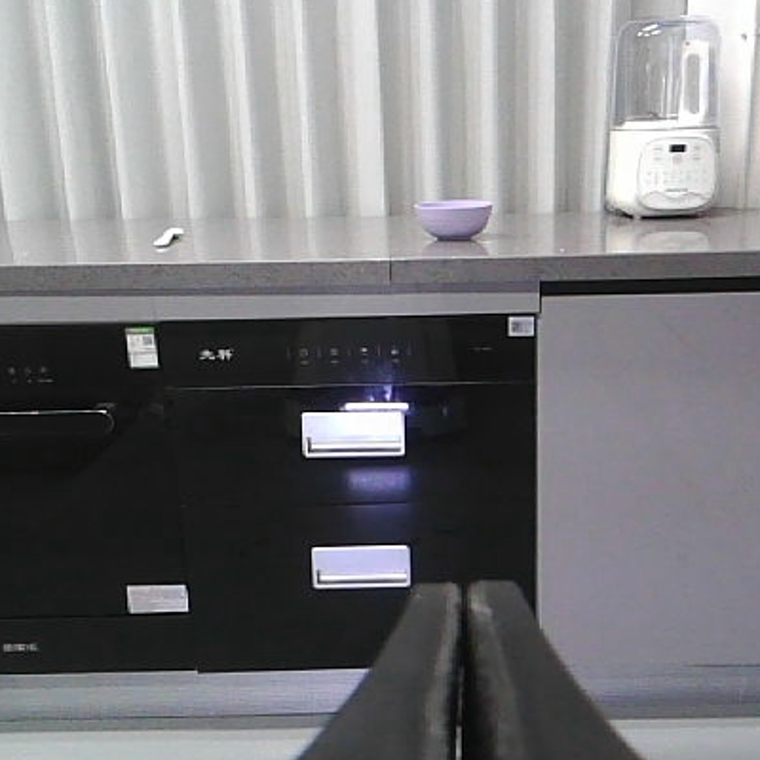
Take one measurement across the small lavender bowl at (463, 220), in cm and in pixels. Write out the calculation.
True size ≈ 11.7 cm
Edges: (418, 220), (489, 220)
Apparent size = 489 − 418 = 71 px
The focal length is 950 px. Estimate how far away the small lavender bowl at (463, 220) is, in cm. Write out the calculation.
Distance from the camera = focal length × true size / apparent size = 950 × 11.7 / 71 = 156.5 cm
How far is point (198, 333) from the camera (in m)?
1.47
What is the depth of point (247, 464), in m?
1.54
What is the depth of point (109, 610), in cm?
162.5
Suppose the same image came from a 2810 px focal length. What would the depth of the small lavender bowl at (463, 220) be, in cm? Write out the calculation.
Distance from the camera = focal length × true size / apparent size = 2810 × 11.7 / 71 = 463.1 cm
